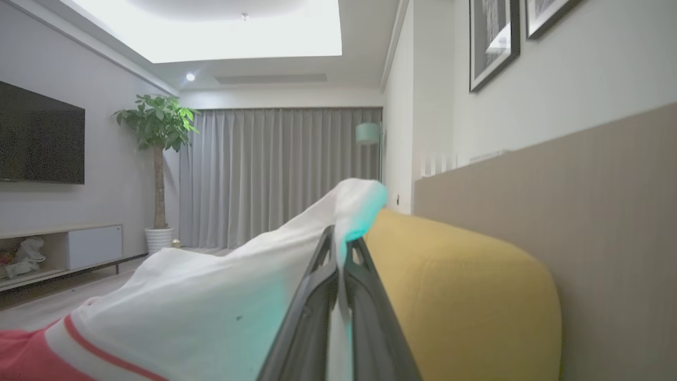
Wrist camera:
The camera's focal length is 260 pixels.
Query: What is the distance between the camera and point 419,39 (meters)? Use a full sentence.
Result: In camera coordinates, point 419,39 has a depth of 1.80 metres.
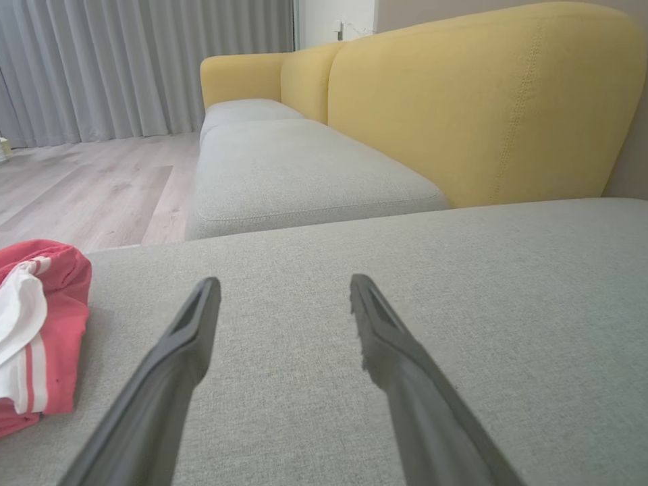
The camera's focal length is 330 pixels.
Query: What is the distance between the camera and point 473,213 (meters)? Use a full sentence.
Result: In camera coordinates, point 473,213 has a depth of 0.53 metres.
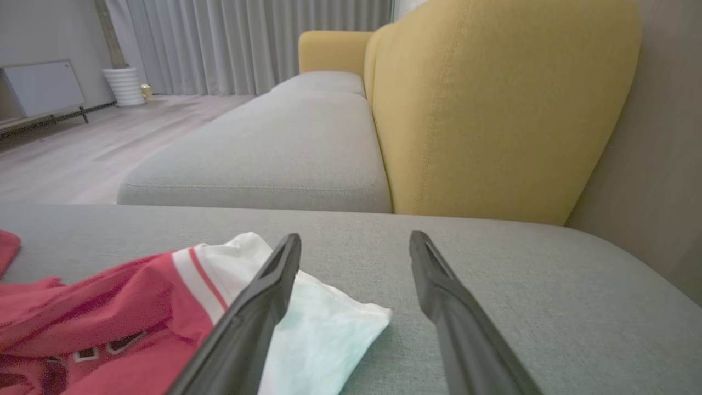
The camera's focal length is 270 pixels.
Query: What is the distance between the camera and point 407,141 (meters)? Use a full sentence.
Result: In camera coordinates, point 407,141 has a depth of 0.49 metres.
